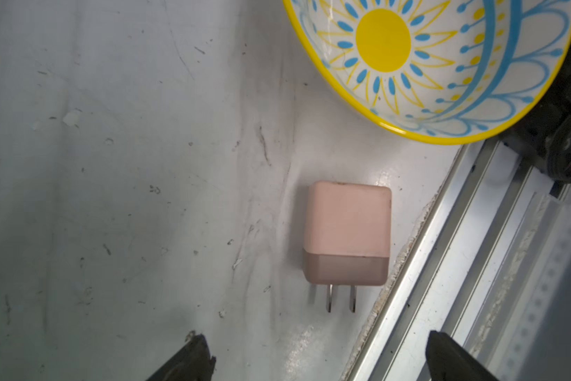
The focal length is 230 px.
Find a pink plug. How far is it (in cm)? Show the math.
Location: (348, 231)
Edge pixels: (303, 244), (390, 251)
Size in pixels = sqrt((390 - 303)**2 + (251 - 244)**2) = 87 px
Physical size ~ 4.0 cm
Distance from the camera = focal length * physical size / size in pixels = 230 * 4.0 / 87 = 10.6 cm
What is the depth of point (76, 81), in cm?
10.8
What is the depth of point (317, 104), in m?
0.127
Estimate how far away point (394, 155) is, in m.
0.136
